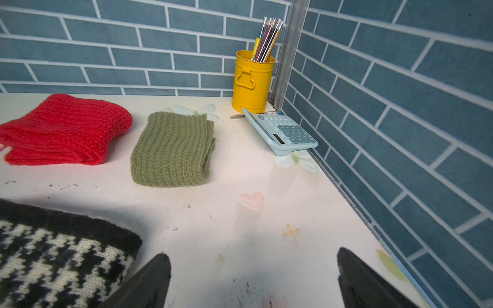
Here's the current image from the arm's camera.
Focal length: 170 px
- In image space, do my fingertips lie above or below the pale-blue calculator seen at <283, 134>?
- The fingertips appear below the pale-blue calculator seen at <283, 134> in the photo.
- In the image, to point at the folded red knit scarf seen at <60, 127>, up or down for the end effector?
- Up from the camera's view.
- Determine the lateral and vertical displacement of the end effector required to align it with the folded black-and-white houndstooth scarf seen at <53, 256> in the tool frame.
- The sideways and vertical offset from the gripper's axis to the folded black-and-white houndstooth scarf seen at <53, 256> is 15 cm left and 3 cm down.
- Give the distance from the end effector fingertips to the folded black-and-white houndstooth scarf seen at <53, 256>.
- About 16 cm straight-line.
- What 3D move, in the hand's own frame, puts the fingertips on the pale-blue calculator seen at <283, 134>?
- In the gripper's own frame, the offset from the fingertips to the pale-blue calculator seen at <283, 134> is 7 cm right, 3 cm down and 29 cm forward.
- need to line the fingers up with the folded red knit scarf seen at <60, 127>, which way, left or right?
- The answer is left.
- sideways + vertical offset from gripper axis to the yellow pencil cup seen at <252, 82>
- Needs 1 cm right and 5 cm up to point at the yellow pencil cup seen at <252, 82>.
